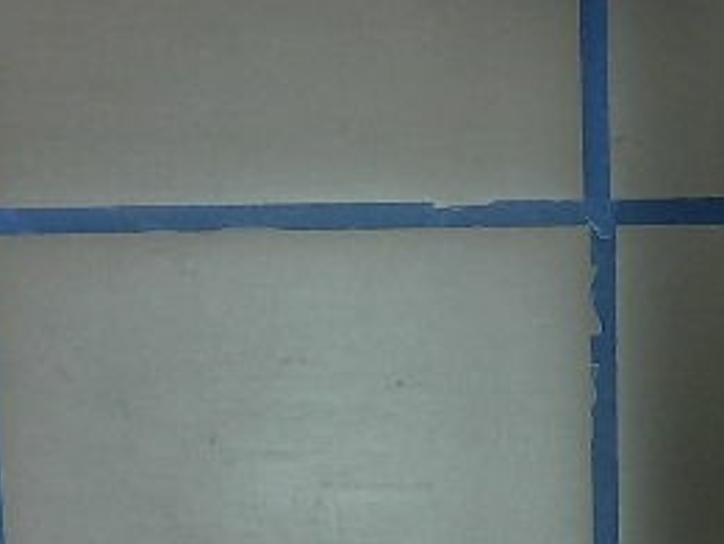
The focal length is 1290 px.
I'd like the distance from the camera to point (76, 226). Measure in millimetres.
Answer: 510 mm
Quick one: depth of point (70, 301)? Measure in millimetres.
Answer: 514 mm
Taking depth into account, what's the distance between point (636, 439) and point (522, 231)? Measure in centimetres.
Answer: 9.1 cm
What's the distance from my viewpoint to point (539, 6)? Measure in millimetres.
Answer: 473 mm
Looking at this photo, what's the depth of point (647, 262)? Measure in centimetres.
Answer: 47.4 cm
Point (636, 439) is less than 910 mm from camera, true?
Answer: Yep
